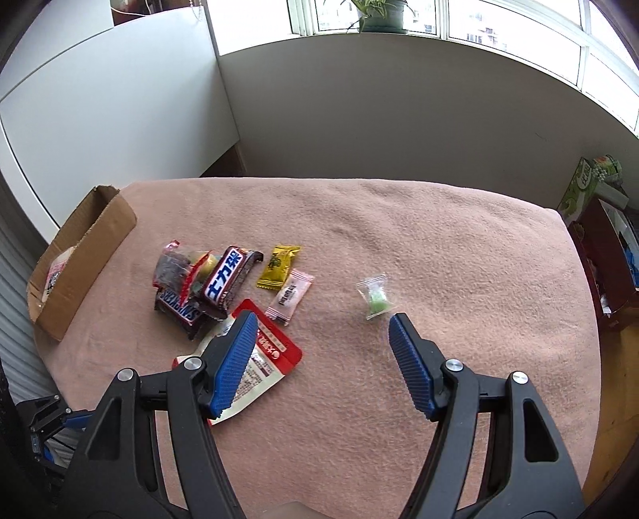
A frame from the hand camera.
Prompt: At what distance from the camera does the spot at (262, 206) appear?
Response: 0.282m

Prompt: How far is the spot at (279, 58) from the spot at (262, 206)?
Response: 0.519m

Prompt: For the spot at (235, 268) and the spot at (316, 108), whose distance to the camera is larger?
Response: the spot at (316, 108)

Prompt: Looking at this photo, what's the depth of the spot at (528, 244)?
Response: 0.198m

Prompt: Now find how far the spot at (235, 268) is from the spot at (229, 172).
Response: 0.742m

